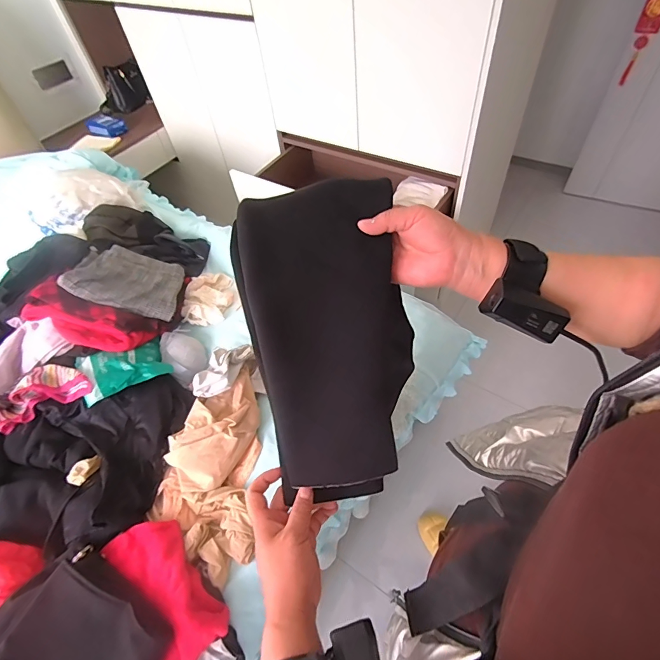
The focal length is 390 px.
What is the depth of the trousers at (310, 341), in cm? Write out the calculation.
Endpoints: (308, 185), (353, 497)
Actual size ≈ 30.3 cm
Size in the image = √((353 − 308)² + (497 − 185)²) = 315 px
Distance = focal length × actual size ÷ size in the image = 390 × 30.3 ÷ 315 = 37.5 cm
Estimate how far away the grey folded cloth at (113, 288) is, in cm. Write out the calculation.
Endpoints: (59, 275), (176, 312)
Actual size ≈ 31.6 cm
Size in the image = √((176 − 59)² + (312 − 275)²) = 123 px
Distance = focal length × actual size ÷ size in the image = 390 × 31.6 ÷ 123 = 100.2 cm
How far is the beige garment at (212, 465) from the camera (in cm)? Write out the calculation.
Endpoints: (236, 379), (223, 589)
Actual size ≈ 42.1 cm
Size in the image = √((236 − 223)² + (589 − 379)²) = 210 px
Distance = focal length × actual size ÷ size in the image = 390 × 42.1 ÷ 210 = 78.2 cm
